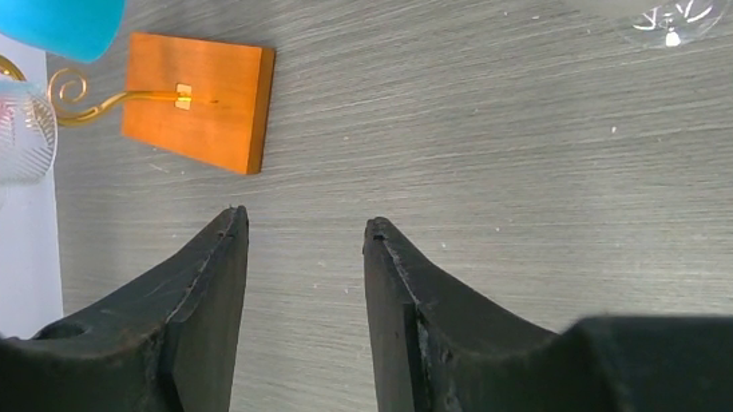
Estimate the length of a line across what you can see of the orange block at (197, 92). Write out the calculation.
Real size ~ 11.8 cm
Edge pixels: (190, 156), (203, 41)
Apparent size = sqrt((203 - 190)**2 + (156 - 41)**2) = 116 px
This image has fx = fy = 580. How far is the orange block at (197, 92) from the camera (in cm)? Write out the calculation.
Distance = focal length * real size / apparent size = 580 * 11.8 / 116 = 59.0 cm
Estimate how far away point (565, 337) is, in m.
0.038
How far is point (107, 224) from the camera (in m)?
0.736
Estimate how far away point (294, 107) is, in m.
0.530
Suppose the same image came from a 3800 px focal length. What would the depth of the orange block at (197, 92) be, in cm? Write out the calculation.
Distance = focal length * real size / apparent size = 3800 * 11.8 / 116 = 386.6 cm
